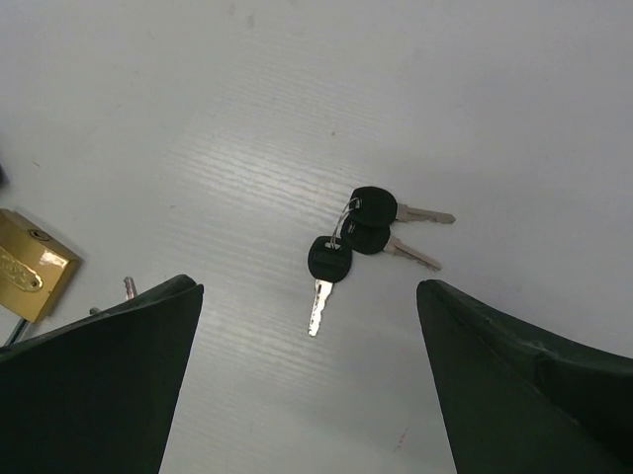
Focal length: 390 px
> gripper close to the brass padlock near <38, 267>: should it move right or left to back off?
right
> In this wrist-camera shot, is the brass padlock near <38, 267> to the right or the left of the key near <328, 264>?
left
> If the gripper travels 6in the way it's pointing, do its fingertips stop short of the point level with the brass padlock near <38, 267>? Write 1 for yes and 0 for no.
0
